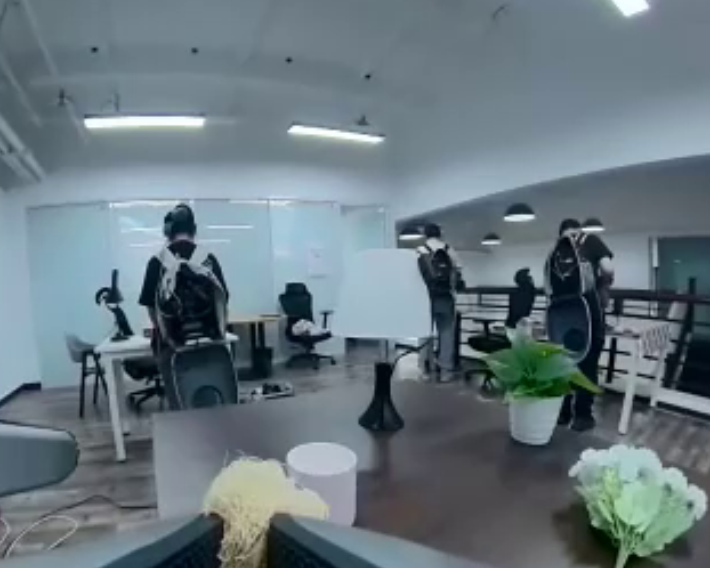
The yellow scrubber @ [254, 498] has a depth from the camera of 9 cm.
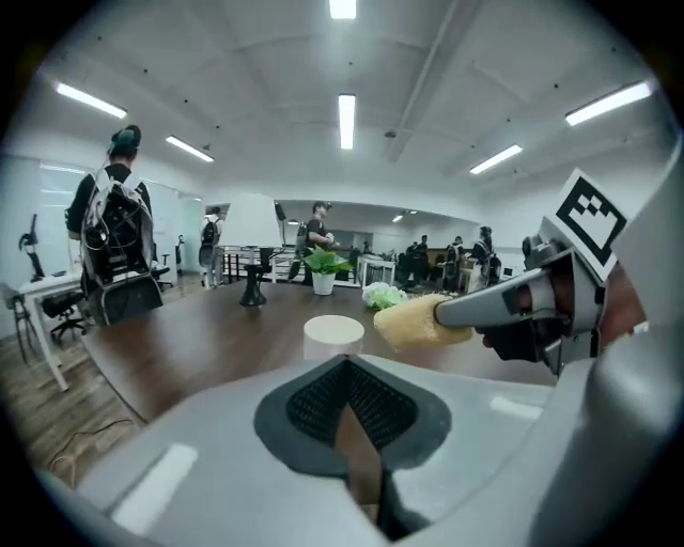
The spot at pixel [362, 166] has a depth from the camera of 328 cm.
